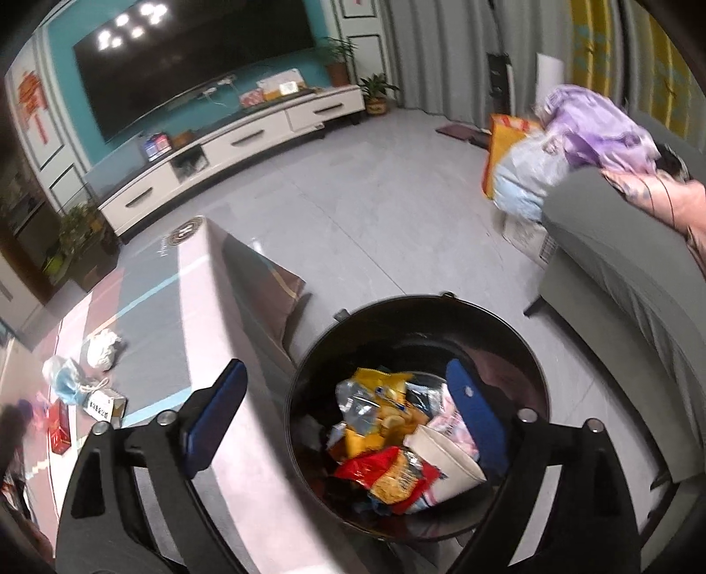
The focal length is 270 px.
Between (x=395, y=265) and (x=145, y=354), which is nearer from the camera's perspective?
(x=145, y=354)

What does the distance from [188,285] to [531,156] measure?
2.864 feet

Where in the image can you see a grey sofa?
(618, 247)

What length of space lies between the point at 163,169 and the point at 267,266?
54.32 inches

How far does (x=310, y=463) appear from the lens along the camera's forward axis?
0.636ft

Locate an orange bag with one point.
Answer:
(503,146)

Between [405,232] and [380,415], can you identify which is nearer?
[380,415]

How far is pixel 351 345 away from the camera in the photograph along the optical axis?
0.264 metres

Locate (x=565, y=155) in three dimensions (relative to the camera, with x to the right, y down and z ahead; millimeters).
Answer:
(539, -328, 457)

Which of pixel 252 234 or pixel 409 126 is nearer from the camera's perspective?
pixel 252 234

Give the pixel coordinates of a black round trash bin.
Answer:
(305,353)

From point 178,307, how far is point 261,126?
5.370 feet

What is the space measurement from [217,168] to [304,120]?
2.221 feet

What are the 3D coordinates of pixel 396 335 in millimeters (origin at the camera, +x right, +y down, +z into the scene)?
(49, 52, 283)

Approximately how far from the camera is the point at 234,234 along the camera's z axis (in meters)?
1.159

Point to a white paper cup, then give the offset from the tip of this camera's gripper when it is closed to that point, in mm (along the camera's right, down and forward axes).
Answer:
[446, 464], offset (88, 127, 71)

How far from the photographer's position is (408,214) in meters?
1.024

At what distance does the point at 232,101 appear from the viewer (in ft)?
4.832

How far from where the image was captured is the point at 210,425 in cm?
7.4

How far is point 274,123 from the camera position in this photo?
5.014ft

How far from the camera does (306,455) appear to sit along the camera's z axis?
195 mm
